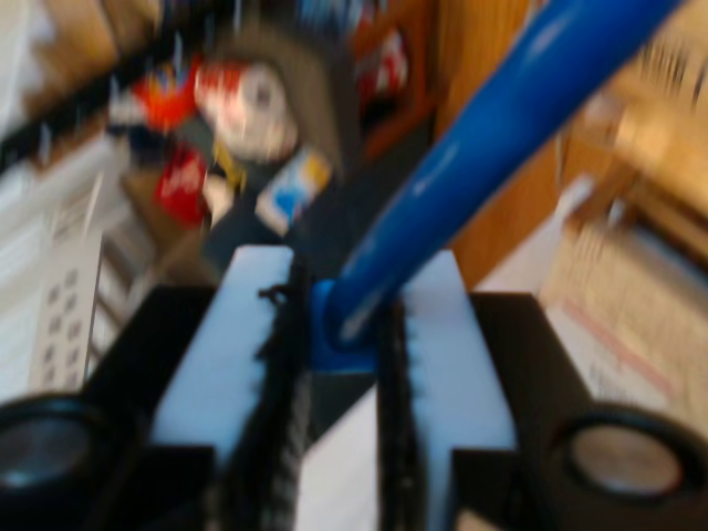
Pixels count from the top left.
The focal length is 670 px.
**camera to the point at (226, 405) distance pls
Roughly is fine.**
7 centimetres, roughly.

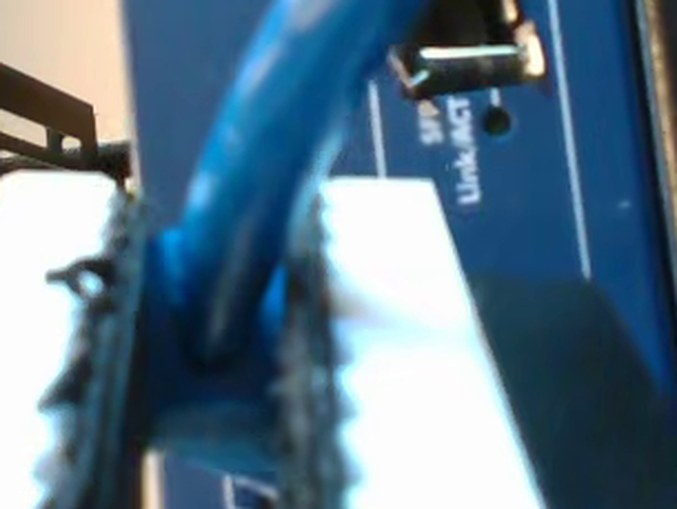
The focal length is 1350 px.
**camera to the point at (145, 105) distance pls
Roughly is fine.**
12 centimetres, roughly.

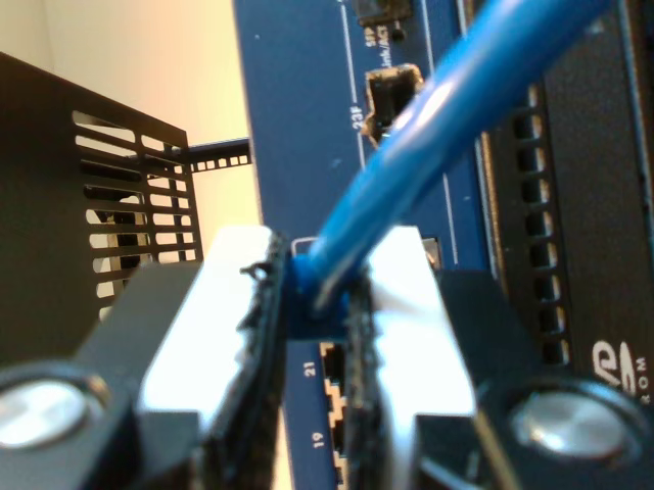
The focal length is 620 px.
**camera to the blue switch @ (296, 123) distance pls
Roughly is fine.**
13 centimetres, roughly.

